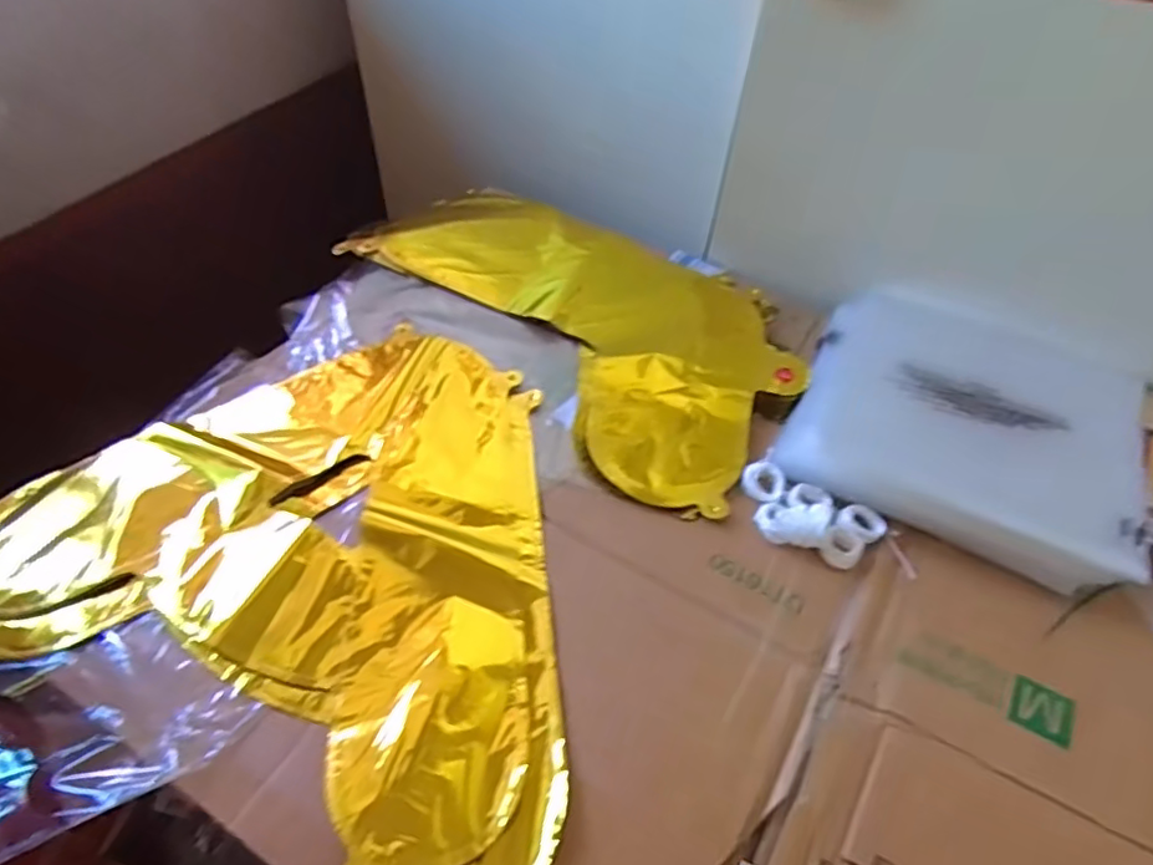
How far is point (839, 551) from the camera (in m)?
0.45
